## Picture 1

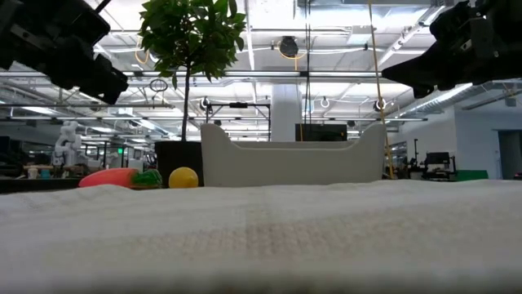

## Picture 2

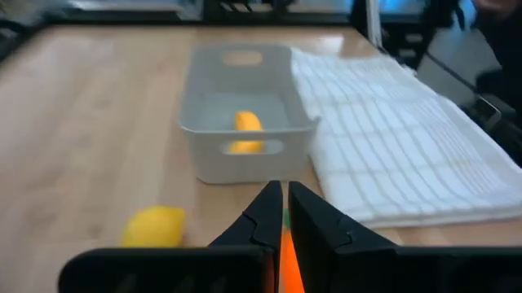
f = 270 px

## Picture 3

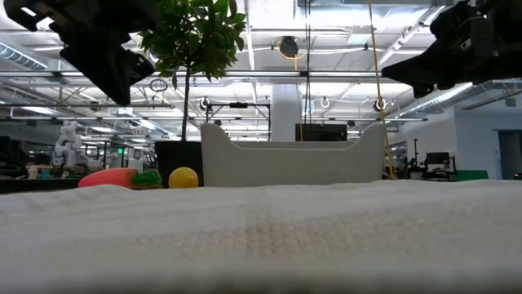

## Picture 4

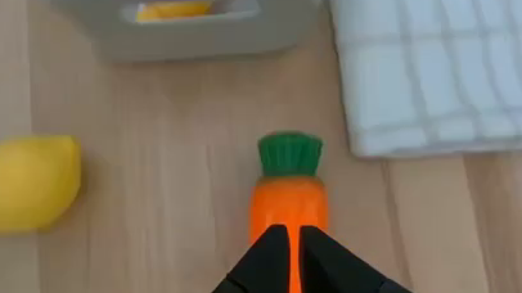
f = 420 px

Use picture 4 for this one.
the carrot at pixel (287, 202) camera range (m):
0.19
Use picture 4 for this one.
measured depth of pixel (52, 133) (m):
0.22
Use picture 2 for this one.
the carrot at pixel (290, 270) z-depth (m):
0.20
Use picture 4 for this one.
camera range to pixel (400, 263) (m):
0.22
